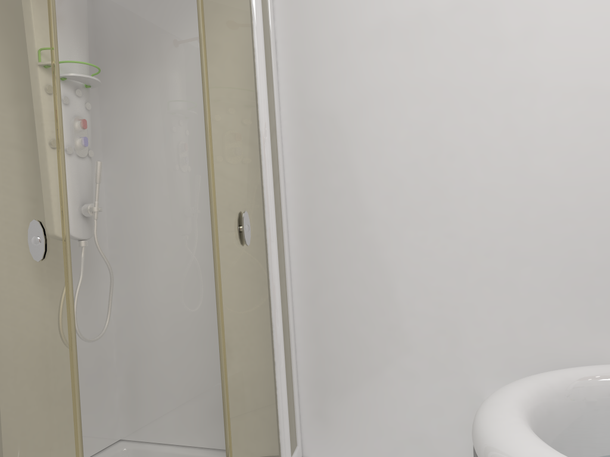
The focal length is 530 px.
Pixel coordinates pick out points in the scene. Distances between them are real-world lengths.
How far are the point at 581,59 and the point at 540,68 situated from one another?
12 cm

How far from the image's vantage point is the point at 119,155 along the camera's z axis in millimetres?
2289

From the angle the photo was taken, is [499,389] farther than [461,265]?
No

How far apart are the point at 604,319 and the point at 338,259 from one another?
0.88 metres

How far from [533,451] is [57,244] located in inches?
47.4

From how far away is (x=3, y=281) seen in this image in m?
1.37

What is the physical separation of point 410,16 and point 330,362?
128cm

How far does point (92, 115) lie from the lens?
7.47 feet

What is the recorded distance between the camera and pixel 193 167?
7.08 ft

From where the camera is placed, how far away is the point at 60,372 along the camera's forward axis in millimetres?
1371

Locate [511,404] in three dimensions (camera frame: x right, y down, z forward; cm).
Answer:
(50, 42, 127)

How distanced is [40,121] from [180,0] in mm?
1042

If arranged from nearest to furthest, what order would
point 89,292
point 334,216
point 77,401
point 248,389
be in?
point 77,401, point 248,389, point 334,216, point 89,292

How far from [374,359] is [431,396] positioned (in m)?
0.23

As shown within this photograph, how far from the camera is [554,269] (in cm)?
170

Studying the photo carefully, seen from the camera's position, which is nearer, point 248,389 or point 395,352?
point 248,389

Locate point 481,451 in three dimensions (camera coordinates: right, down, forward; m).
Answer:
(0.37, 0.47, 1.12)

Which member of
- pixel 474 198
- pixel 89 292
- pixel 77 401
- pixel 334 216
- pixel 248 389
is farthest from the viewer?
pixel 89 292

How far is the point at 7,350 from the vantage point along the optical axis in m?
1.37

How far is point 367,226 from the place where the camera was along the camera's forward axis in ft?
6.28

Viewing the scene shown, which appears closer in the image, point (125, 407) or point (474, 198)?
point (474, 198)

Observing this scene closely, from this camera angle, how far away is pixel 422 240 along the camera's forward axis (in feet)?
6.05

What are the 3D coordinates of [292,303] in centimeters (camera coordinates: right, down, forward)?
(-5, 29, 202)
